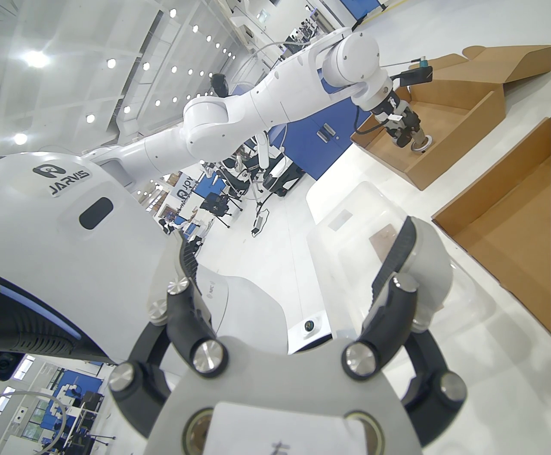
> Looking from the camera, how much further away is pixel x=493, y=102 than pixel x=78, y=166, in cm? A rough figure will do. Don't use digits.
Six centimetres.
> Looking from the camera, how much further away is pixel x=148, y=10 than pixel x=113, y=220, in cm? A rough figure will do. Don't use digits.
Three hundred twenty-six centimetres.
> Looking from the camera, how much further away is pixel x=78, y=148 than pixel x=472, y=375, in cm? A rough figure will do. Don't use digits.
Three hundred ninety-two centimetres.
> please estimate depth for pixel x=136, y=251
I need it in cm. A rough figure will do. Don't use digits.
Thirty-one centimetres.
